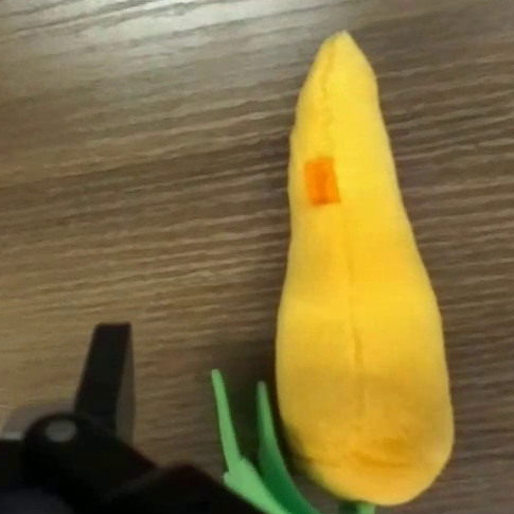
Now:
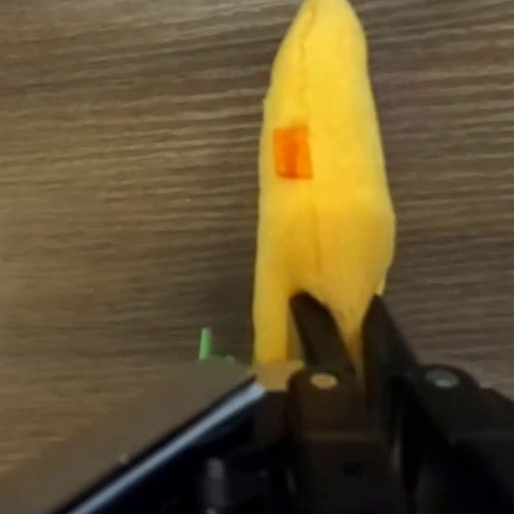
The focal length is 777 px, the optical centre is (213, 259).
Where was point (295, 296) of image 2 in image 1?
moved
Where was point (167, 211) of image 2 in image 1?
[205, 326]
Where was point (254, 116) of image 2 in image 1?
[283, 233]
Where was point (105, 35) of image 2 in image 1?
[140, 167]
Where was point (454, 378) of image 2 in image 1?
on the gripper
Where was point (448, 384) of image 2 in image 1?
on the gripper
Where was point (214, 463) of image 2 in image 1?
on the gripper
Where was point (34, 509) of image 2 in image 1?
on the gripper
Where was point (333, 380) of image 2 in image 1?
on the gripper
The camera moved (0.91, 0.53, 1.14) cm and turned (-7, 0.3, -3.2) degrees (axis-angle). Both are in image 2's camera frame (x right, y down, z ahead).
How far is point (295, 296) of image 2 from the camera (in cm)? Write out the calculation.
Same point in image 1: it moved, so can't triangulate
Depth ≈ 16.4 cm
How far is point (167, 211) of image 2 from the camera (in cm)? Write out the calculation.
Same point in image 1: (205, 326)
Lens distortion: small
Corrected for the turn = (205, 326) rotated by (7, -0.3, 3.2) degrees = (200, 230)
Shift in x = 200 - 167 = 33 px
Pixels from centre = 200 - 213 = -13 px
Depth = (focal length · move right - pixels from centre · move ahead) / shift = (777 · 0.91 - (-13) · 1.14) / 33 = (707.07 - (-14.82)) / 33 = 721.89 / 33 = 21.9 cm
